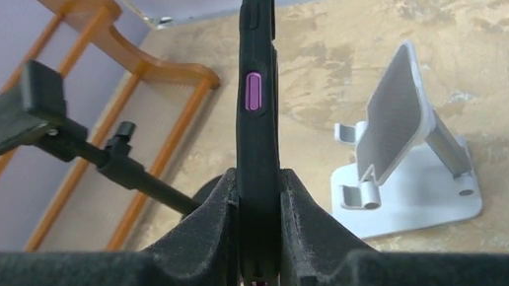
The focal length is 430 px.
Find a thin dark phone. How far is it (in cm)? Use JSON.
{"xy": [258, 163], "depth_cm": 12.6}
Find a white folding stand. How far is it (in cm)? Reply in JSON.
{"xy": [406, 189], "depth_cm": 32.1}
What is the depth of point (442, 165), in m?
0.31
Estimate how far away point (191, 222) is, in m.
0.10
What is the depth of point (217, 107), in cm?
52.2
